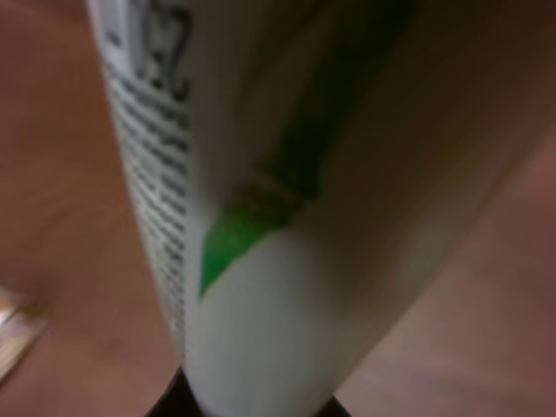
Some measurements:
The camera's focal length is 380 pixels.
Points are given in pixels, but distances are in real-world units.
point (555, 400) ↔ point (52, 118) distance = 58.0 cm
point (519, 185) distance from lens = 37.1 cm
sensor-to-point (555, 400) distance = 30.0 cm
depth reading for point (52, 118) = 45.4 cm
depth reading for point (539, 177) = 37.2 cm
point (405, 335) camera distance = 32.5 cm
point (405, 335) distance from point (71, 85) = 49.1 cm
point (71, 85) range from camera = 47.4 cm
